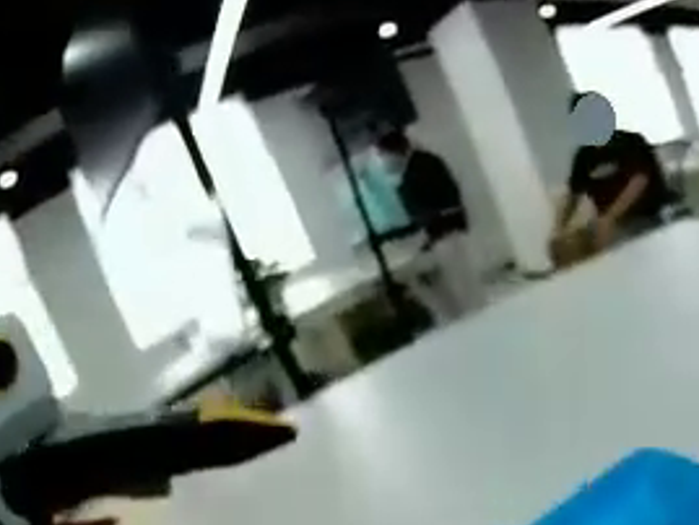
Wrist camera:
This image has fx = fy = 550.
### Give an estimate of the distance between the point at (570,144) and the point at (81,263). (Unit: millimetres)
Approximately 3900 mm.

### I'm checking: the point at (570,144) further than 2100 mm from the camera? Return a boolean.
true

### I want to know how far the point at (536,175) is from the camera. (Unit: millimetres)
I'd estimate 3996 mm.

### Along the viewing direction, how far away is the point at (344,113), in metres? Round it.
It's about 2.01 m away.

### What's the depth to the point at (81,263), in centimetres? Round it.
Depth: 411 cm.

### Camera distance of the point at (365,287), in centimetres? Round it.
I'd say 231 cm.

